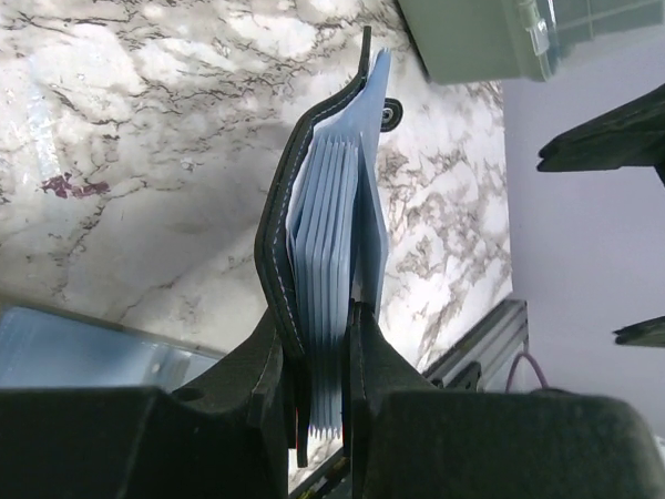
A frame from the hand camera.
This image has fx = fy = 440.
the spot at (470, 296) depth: 52.5 centimetres
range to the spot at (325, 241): 9.8 centimetres
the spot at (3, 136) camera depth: 16.3 centimetres
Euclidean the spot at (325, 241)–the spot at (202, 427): 5.8 centimetres
